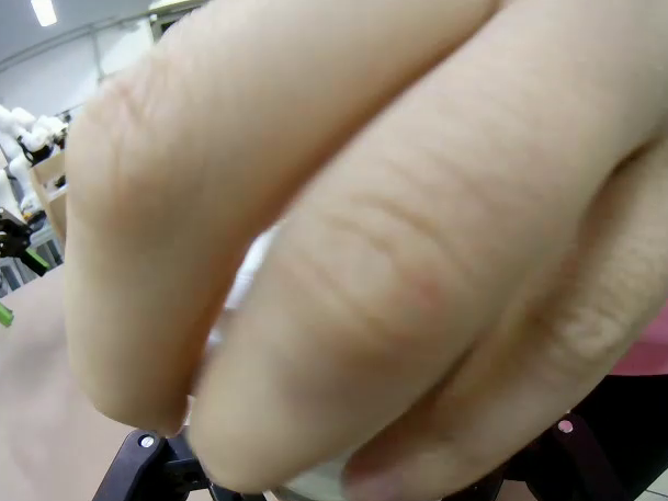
the spot at pixel (514, 489) or the spot at pixel (1, 123) nearer camera: the spot at pixel (514, 489)
the spot at pixel (1, 123) to the spot at pixel (10, 385) straight line: 2418 mm
lens-to-spot at pixel (17, 389) distance: 362 mm
